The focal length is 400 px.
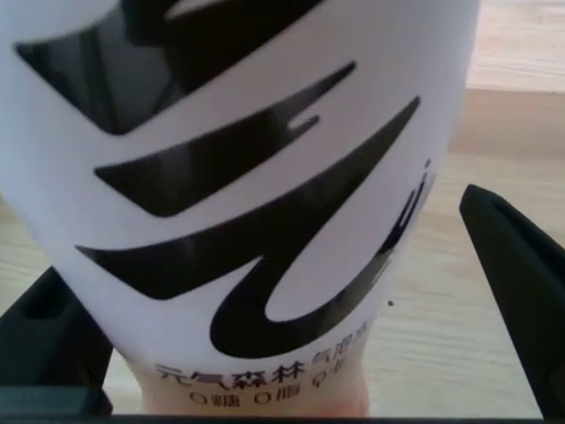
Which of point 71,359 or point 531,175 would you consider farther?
point 531,175

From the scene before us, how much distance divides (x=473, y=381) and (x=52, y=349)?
17.5 cm

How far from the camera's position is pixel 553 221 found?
0.874ft

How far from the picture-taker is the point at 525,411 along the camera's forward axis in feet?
0.55

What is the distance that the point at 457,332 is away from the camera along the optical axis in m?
0.20

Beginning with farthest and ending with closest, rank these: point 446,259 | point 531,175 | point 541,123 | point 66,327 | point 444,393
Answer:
point 541,123 > point 531,175 > point 446,259 > point 444,393 > point 66,327

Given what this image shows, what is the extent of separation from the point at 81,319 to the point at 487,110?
40.6 centimetres

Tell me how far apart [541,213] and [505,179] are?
0.04 m

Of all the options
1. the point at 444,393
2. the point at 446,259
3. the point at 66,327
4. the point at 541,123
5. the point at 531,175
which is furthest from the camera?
the point at 541,123

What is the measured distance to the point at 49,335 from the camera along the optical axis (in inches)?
2.75

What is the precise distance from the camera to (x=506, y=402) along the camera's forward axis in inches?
6.71

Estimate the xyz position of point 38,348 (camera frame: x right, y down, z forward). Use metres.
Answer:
(-0.042, 0.024, 0.067)

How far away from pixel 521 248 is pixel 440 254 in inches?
6.20

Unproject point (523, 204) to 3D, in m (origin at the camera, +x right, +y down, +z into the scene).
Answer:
(0.170, -0.006, 0.280)

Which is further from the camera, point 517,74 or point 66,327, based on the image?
point 517,74

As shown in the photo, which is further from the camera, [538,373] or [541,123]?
[541,123]

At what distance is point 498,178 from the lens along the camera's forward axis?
0.30 meters

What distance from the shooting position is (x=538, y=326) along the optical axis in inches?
3.30

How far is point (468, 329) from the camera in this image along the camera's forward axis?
0.20 m

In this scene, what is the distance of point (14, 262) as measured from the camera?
23.5cm

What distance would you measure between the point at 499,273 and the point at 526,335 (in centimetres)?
1.6

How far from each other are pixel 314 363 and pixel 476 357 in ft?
0.50

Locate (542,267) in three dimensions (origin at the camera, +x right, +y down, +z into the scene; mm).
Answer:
(55, 12, 85)
